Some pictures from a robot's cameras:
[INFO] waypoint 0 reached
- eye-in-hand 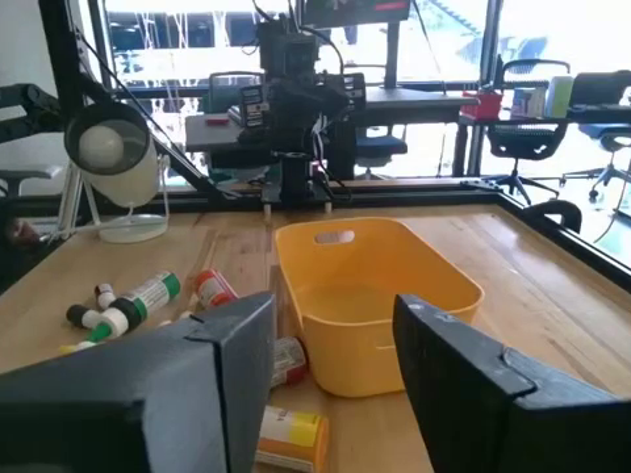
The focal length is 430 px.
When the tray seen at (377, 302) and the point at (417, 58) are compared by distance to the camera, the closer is the tray seen at (377, 302).
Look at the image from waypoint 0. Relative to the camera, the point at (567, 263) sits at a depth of 22 inches.
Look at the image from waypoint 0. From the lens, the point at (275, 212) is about 29 inches away.
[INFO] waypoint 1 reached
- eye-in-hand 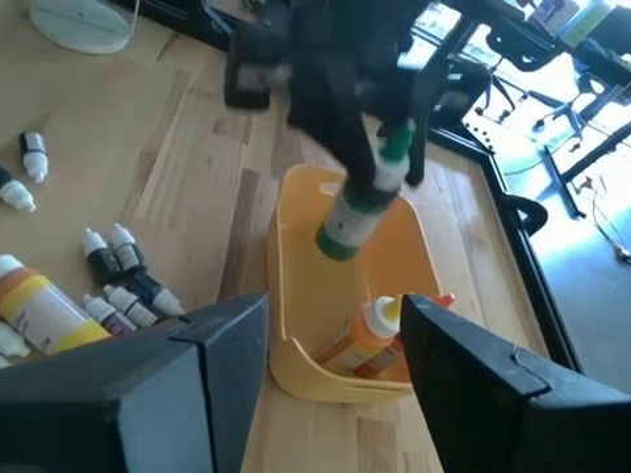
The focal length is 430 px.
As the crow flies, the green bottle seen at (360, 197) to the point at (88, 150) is 11 inches.
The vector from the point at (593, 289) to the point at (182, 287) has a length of 103 inches.
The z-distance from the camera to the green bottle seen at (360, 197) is 10 inches.
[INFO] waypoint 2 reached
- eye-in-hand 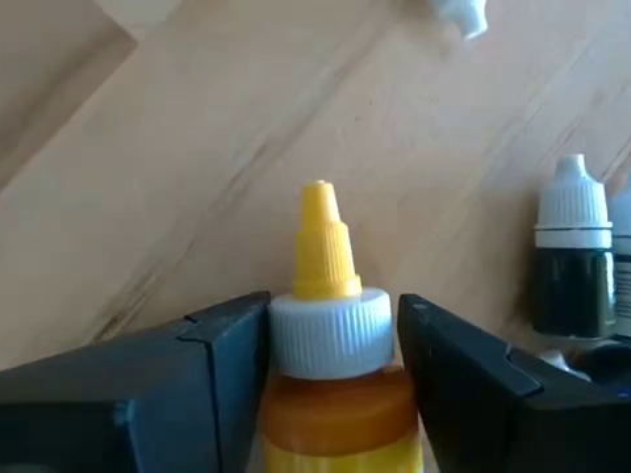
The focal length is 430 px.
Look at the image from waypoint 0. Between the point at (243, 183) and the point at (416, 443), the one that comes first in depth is the point at (416, 443).
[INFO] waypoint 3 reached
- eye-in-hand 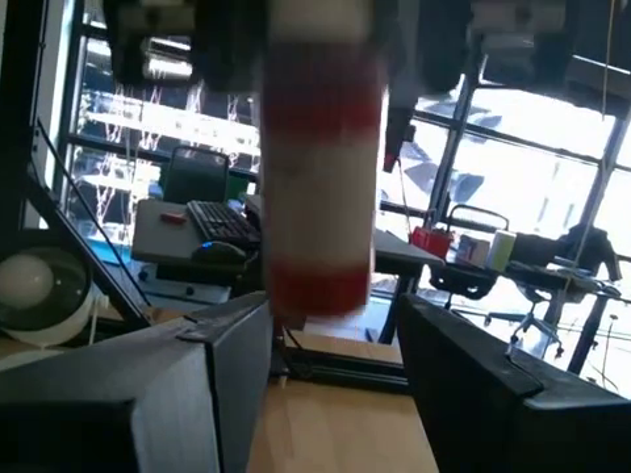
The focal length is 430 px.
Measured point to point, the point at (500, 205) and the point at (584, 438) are 153 inches apart.
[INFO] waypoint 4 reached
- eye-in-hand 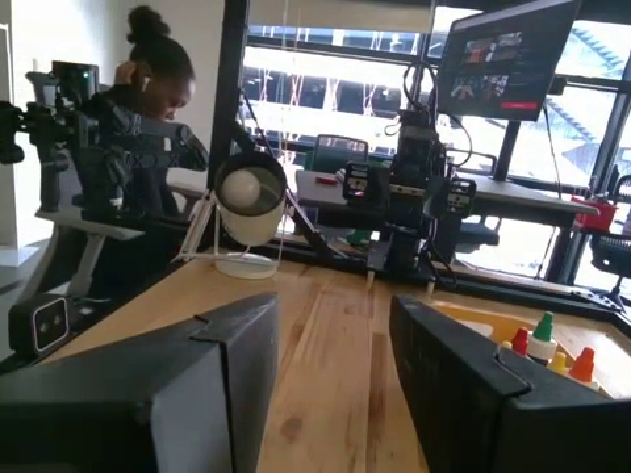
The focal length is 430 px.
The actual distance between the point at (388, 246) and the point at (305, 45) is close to 117 inches.
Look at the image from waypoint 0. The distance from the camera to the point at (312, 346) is 13 inches.
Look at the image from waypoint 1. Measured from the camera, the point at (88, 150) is 15 inches away.
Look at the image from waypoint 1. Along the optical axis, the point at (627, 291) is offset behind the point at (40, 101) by 85 inches.
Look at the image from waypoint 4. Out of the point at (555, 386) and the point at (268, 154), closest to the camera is the point at (555, 386).
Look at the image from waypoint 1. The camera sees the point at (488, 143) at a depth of 30 inches.
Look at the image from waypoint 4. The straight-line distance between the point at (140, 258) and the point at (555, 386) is 34 inches.
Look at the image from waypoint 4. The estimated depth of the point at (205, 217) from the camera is 29 inches.
